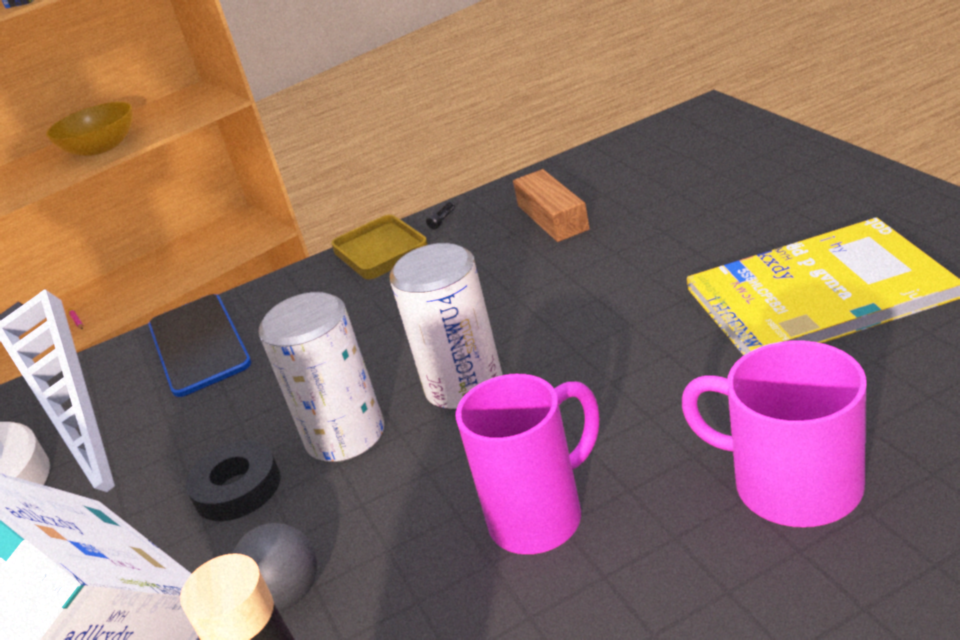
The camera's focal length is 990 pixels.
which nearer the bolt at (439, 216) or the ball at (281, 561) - The ball.
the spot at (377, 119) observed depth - 146.9 inches.
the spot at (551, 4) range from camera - 174.9 inches.
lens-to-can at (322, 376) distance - 28.6 inches.
